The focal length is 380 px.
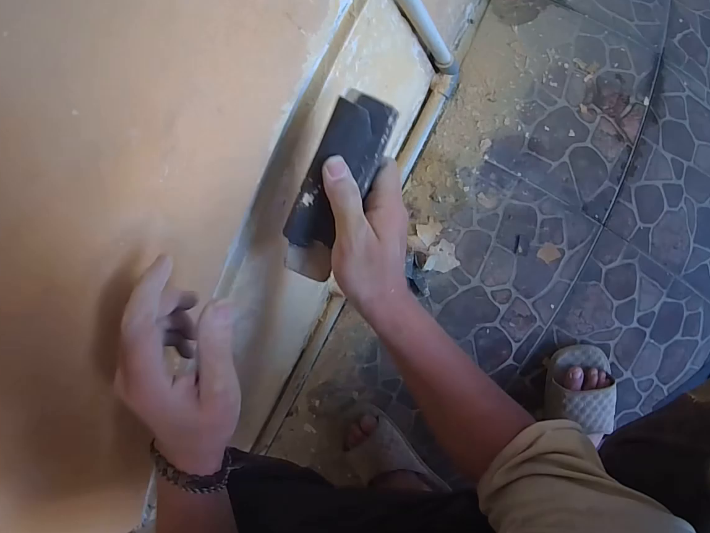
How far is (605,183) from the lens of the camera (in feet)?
1.455

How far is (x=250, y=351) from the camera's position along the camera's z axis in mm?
455

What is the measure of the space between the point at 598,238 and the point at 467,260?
20.0 cm

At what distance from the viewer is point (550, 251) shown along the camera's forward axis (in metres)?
0.487

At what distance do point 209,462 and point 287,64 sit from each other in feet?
0.942

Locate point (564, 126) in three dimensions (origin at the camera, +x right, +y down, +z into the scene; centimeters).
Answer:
(30.7, -19.1, 46.0)

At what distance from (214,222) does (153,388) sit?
143 millimetres

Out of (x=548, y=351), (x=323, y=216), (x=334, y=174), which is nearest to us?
(x=334, y=174)

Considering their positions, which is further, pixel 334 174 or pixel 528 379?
pixel 528 379

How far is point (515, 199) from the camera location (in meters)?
0.501

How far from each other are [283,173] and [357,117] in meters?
0.097

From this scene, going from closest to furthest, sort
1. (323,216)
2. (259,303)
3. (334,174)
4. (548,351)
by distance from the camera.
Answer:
(334,174)
(323,216)
(259,303)
(548,351)

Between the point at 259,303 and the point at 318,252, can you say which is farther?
the point at 259,303

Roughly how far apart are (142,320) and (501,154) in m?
0.495

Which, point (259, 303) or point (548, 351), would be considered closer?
point (259, 303)

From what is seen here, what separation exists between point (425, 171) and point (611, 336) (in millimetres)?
380

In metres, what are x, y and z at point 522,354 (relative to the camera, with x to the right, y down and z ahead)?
(0.249, 0.135, 0.517)

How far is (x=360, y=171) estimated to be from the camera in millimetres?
273

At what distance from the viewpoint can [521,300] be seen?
1.673ft

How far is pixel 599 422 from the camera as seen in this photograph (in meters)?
0.426

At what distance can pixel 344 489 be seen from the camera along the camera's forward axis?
423 millimetres

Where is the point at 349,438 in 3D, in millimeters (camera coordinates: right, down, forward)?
(-6, 296, 607)

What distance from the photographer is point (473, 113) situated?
50.8cm
